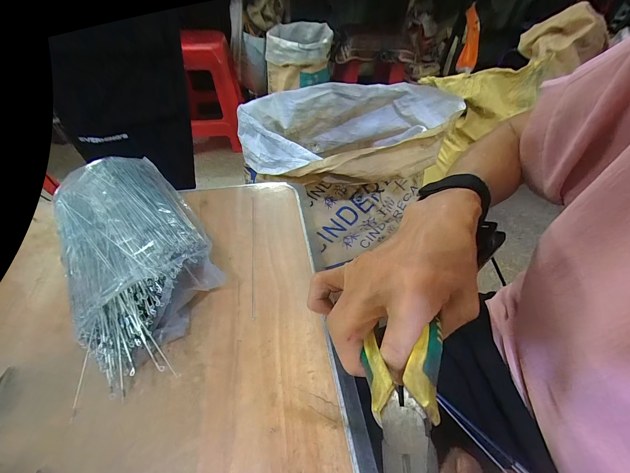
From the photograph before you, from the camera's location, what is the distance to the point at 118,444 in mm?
185

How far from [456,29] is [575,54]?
1.378m

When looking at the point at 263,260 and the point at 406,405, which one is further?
the point at 263,260

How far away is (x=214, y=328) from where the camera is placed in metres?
0.239

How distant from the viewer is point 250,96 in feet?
6.096

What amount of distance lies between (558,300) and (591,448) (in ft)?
0.341

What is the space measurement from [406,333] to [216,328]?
16.9cm

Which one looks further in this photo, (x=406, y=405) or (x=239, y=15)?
(x=239, y=15)

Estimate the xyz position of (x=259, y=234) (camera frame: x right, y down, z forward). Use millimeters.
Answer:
(-66, -2, 313)

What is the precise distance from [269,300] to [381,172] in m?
0.283

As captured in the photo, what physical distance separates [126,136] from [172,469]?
63.5 centimetres

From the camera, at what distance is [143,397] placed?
0.666ft

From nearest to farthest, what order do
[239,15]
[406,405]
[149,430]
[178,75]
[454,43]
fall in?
[406,405], [149,430], [178,75], [239,15], [454,43]

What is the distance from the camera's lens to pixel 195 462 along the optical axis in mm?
181

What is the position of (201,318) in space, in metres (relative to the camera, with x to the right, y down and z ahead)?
(-0.105, 0.076, 0.245)

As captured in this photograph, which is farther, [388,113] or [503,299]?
[388,113]

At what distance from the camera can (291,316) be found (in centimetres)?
25.0

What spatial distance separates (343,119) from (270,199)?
367 millimetres

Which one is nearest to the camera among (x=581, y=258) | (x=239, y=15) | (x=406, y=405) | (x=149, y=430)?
(x=406, y=405)

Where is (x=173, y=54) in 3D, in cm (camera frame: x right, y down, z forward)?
(-28.0, -35.9, 52.3)

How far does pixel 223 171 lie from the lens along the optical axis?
55.76 inches

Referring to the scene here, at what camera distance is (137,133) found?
2.021ft

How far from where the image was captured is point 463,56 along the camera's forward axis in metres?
1.927
